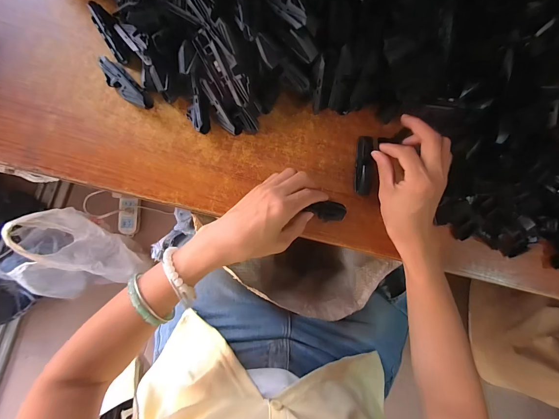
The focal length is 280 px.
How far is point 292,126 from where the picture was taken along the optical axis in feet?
1.178

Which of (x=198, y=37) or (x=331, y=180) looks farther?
(x=331, y=180)

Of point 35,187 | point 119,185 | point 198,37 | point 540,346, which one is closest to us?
point 198,37

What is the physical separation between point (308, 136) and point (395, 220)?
0.493 ft

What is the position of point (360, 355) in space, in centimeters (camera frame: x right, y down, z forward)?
(12.2, 21.6, 42.2)

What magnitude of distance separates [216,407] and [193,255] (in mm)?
176

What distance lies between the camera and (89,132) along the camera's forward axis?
34.1 centimetres

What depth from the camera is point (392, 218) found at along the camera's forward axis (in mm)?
302

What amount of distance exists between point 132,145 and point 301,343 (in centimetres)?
35.2

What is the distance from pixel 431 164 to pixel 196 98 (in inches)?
10.62

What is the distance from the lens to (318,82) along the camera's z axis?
0.972 ft

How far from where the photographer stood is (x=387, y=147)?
0.306 metres

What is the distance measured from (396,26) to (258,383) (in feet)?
1.438

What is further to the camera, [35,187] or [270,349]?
[35,187]

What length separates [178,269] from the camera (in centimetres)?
29.0

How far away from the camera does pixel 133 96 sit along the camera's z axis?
32.9 cm

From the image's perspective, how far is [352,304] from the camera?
0.442m

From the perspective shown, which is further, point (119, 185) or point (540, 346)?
point (540, 346)

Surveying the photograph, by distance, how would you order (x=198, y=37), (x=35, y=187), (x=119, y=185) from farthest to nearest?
(x=35, y=187) → (x=119, y=185) → (x=198, y=37)

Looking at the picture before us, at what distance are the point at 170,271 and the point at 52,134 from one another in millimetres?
216

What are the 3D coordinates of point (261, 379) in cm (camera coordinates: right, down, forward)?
(-1.9, 20.0, 34.6)

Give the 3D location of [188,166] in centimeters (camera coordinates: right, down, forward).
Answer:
(-10.7, -5.1, 34.6)

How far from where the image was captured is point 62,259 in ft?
2.012
